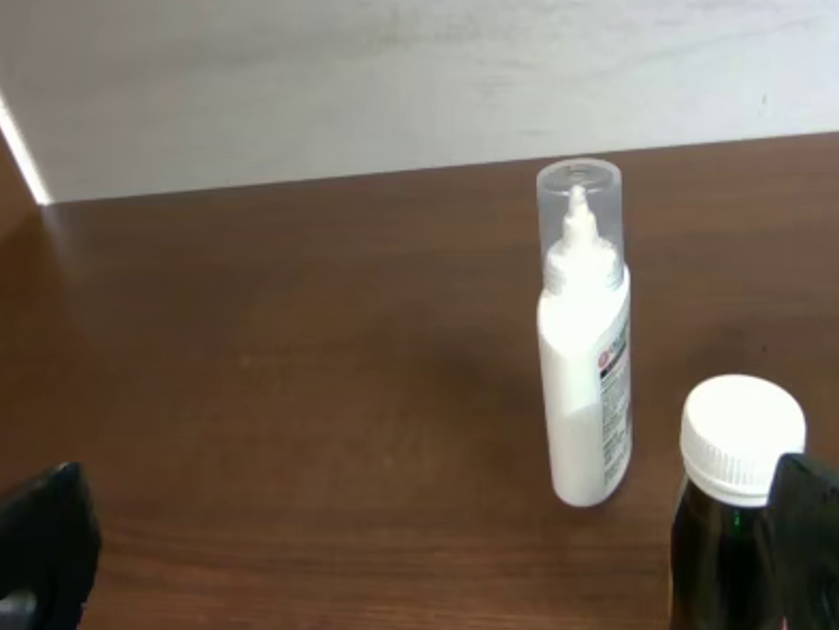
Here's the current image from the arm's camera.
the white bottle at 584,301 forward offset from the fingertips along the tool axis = 5.6 inches
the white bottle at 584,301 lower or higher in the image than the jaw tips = Higher
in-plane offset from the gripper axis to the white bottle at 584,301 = Right by 2.1 inches; down by 2.0 inches
